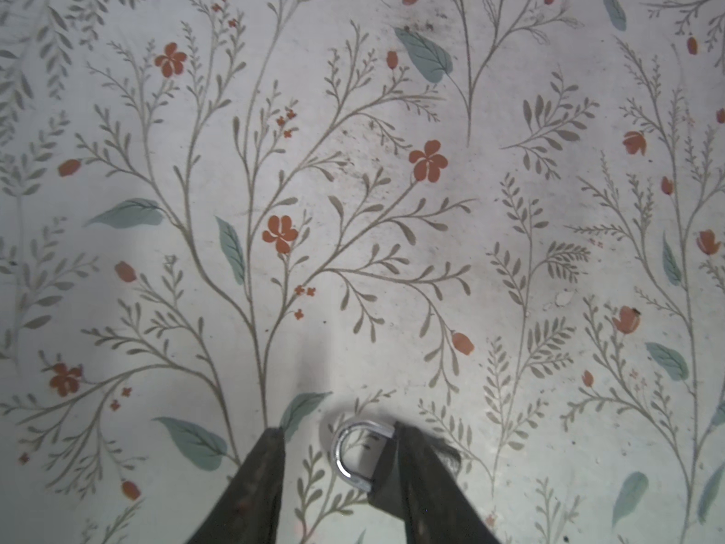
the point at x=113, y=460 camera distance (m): 0.124
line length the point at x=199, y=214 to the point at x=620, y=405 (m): 0.211
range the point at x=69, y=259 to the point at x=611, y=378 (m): 0.252
